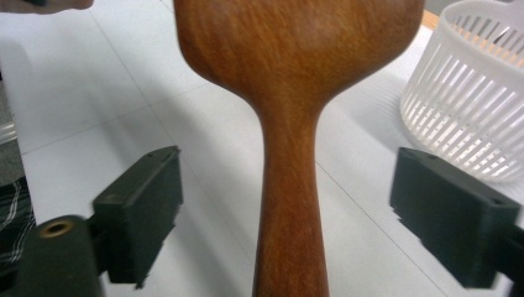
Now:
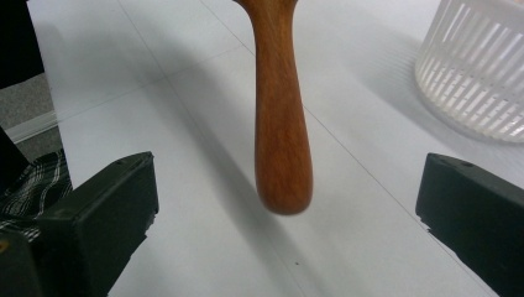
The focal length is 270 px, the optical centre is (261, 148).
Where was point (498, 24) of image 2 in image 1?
[473, 70]
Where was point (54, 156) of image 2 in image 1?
[12, 189]
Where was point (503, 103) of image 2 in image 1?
[480, 141]
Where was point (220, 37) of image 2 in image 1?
hidden
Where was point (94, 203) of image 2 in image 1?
on the gripper
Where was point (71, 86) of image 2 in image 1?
[38, 112]
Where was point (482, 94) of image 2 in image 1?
[461, 132]
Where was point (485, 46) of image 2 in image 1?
[463, 89]
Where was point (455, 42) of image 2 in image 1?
[435, 83]
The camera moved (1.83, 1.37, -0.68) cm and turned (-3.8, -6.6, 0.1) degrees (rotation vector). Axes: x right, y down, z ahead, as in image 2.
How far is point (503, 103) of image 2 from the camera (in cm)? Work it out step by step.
In image 1: (480, 141)
Lens distortion: small
Corrected for the turn = (480, 141) rotated by (3.8, 6.6, -0.1) degrees = (538, 121)
Parallax in x = 538 − 503 = 35 px
Pixels from centre = 538 − 261 = 277 px
Depth = (focal length × move right − pixels from centre × move ahead) ÷ parallax = (270 × 1.83 − 277 × (-0.68)) ÷ 35 = (494.1 − (-188.36)) ÷ 35 = 682.46 ÷ 35 = 19.5 cm
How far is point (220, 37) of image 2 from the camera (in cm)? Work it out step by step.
In image 1: hidden, so can't triangulate
Depth by eye ≈ 31.1 cm
